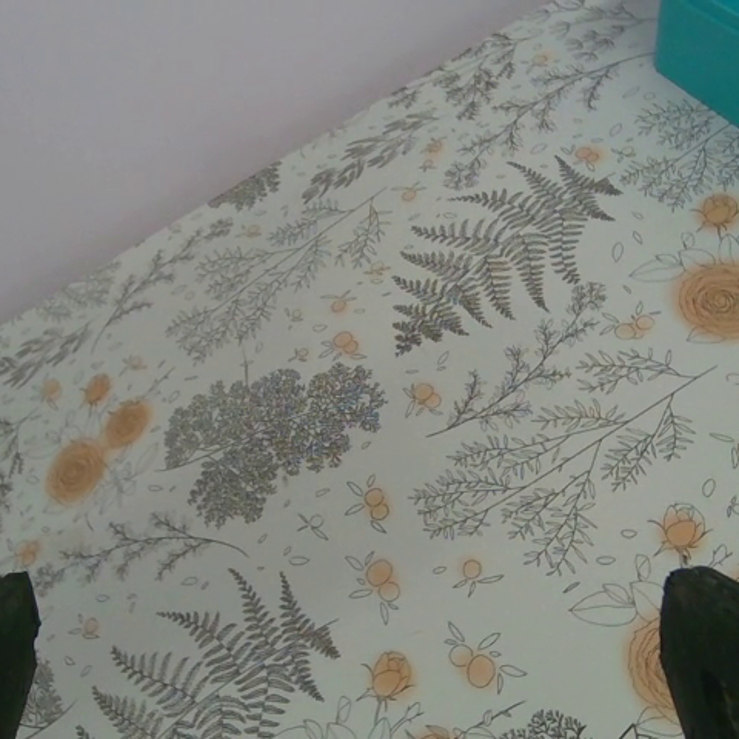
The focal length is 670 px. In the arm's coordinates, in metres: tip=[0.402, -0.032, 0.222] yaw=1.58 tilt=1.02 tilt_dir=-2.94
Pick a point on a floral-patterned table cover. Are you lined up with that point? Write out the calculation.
Floral-patterned table cover: at (522, 362)
Spot straight below the gripper: (503, 719)
Offset right in the picture ≈ 0.030 m
Offset up in the picture ≈ 0.162 m
Picture right, in the arm's axes = (cos(yaw), sin(yaw)) = (cos(1.58), sin(1.58)) = (-0.009, 1.000)
Picture up, in the arm's axes = (-sin(yaw), cos(yaw)) = (-1.000, -0.009)
Move = offset right * picture right + offset up * picture up = 0.030 * (-0.009, 1.000) + 0.162 * (-1.000, -0.009) = (-0.162, 0.029) m
Target = tip + move = (0.402, -0.032) + (-0.162, 0.029) = (0.240, -0.003) m
Distance to move = sqrt((-0.162)^2 + 0.029^2) = 0.165 m
Lined up (within 0.02 m)? 0.165 >= 0.02, so no
